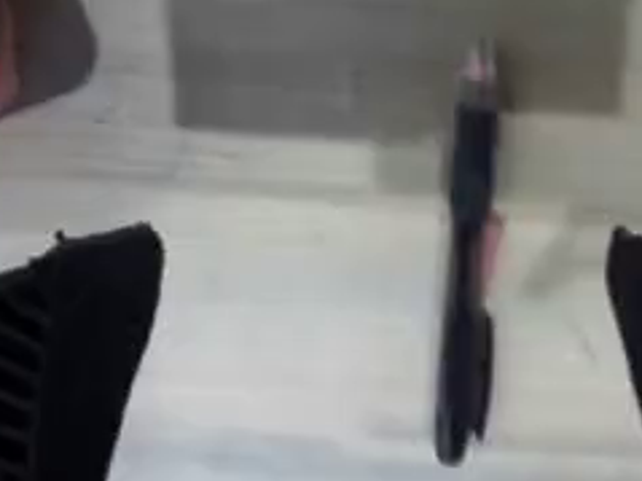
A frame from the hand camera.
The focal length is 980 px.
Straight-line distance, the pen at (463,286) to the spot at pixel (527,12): 0.082 m.
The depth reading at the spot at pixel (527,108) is 0.254 m.
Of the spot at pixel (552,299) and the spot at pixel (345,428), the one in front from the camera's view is the spot at pixel (552,299).
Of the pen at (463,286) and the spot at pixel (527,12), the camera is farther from the pen at (463,286).
